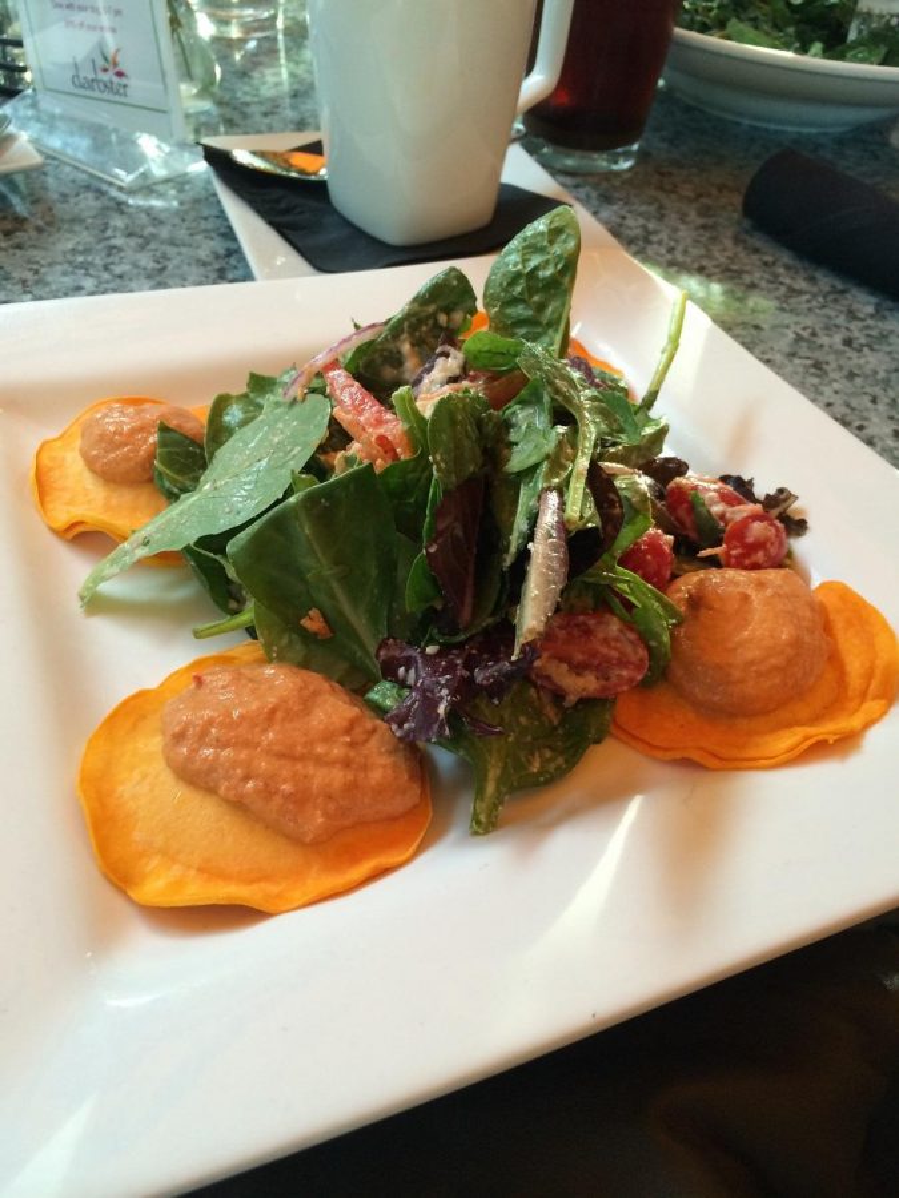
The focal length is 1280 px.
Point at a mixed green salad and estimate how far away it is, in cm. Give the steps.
Position in the image: (444, 521)
Edges: (156, 462), (710, 563)
Size in pixels = sqrt((710 - 156)^2 + (563 - 462)^2) = 563 px
True size: about 13.2 cm
Depth = focal length * true size / size in pixels = 1280 * 13.2 / 563 = 30.0 cm
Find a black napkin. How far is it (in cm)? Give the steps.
Position in the image: (344, 236)
Edges: (213, 169), (557, 206)
Size in pixels = sqrt((557 - 213)^2 + (206 - 169)^2) = 346 px
True size: about 12.7 cm
Depth = focal length * true size / size in pixels = 1280 * 12.7 / 346 = 47.0 cm
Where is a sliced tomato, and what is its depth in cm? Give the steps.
Position in the image: (590, 655)
Edges: (534, 662), (647, 654)
Size in pixels = sqrt((647 - 534)^2 + (662 - 654)^2) = 113 px
True size: about 2.6 cm
Depth = focal length * true size / size in pixels = 1280 * 2.6 / 113 = 29.5 cm
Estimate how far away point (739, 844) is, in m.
0.268
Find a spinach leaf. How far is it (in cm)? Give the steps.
Position in the image: (228, 486)
Edges: (81, 600), (329, 406)
Size in pixels = sqrt((329 - 81)^2 + (600 - 406)^2) = 315 px
True size: about 7.7 cm
Depth = focal length * true size / size in pixels = 1280 * 7.7 / 315 = 31.3 cm
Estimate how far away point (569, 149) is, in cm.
57.1
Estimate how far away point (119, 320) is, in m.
0.381
